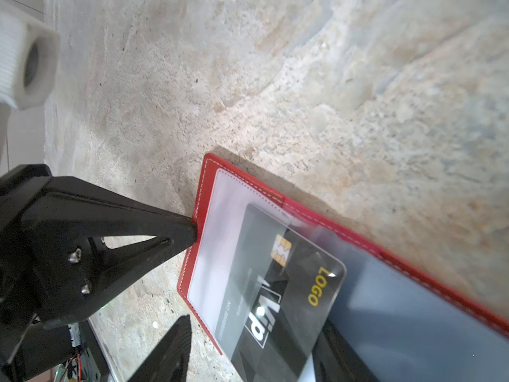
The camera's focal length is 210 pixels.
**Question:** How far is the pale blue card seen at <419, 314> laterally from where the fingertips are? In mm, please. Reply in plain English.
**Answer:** The lateral offset of the pale blue card seen at <419, 314> from the gripper fingertips is 60 mm right.

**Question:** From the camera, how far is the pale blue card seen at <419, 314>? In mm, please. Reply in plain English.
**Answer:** The pale blue card seen at <419, 314> appears at a camera distance of 75 mm.

